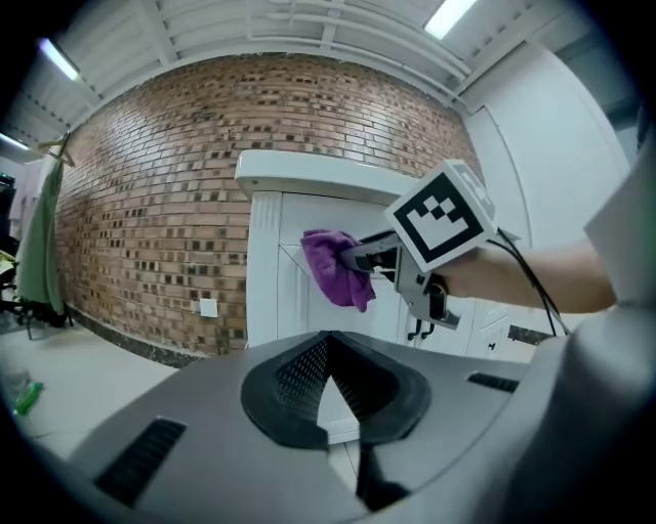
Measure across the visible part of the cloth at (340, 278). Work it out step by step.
Physical size ≈ 11.5 cm
Opposite edges: (325, 229), (349, 306)
Size in pixels = √((349 - 325)² + (306 - 229)²) = 81 px
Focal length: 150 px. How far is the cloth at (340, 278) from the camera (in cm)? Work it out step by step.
Distance from the camera = focal length × physical size / size in pixels = 150 × 11.5 / 81 = 21.3 cm
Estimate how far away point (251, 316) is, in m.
0.226
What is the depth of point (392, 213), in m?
0.119
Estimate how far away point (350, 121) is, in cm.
76.2
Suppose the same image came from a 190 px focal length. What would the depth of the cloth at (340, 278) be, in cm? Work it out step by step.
Distance from the camera = focal length × physical size / size in pixels = 190 × 11.5 / 81 = 27.0 cm
